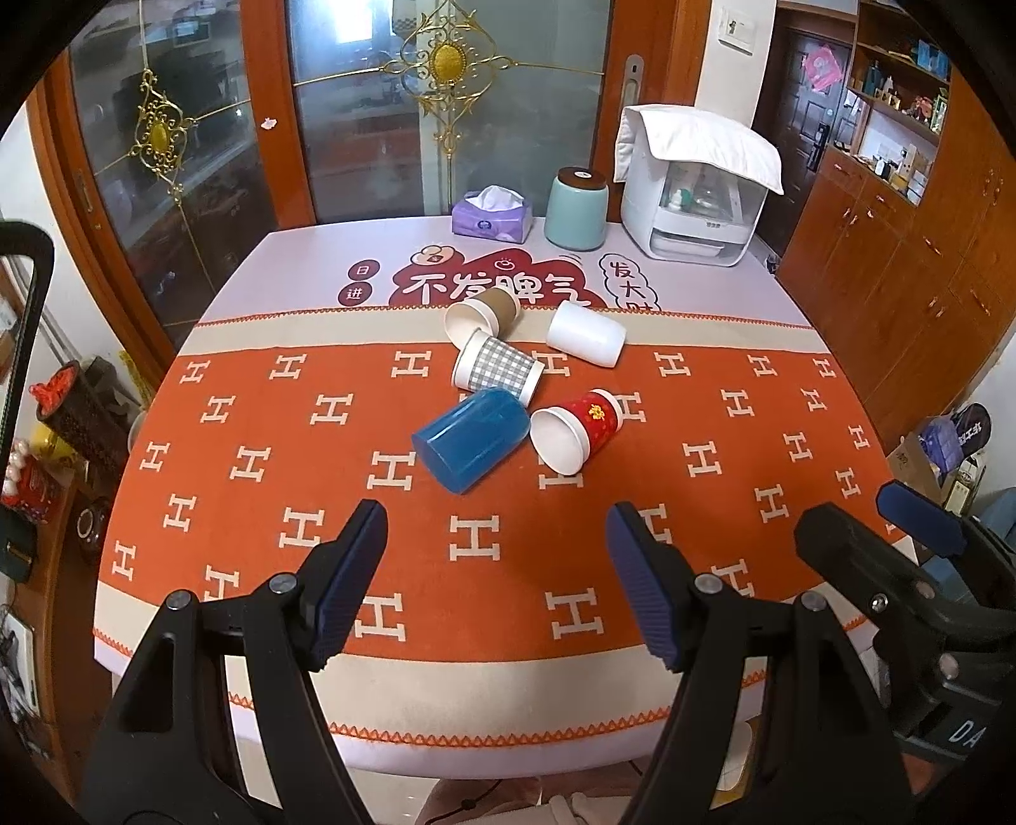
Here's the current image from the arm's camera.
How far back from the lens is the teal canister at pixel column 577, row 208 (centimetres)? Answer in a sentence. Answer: The teal canister at pixel column 577, row 208 sits 63.2cm from the camera.
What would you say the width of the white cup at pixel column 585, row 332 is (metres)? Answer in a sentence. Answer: Side to side, the width of the white cup at pixel column 585, row 332 is about 0.065m.
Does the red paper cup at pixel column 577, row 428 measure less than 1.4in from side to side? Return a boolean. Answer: false
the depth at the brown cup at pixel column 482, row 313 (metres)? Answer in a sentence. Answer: From where the picture was taken, the brown cup at pixel column 482, row 313 is about 0.465m away.
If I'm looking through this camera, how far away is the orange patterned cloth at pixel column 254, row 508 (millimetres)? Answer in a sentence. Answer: The distance from the camera to the orange patterned cloth at pixel column 254, row 508 is 363mm.
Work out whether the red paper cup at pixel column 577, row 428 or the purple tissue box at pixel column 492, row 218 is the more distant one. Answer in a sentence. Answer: Comparing the red paper cup at pixel column 577, row 428 with the purple tissue box at pixel column 492, row 218, the object at greater depth is the purple tissue box.
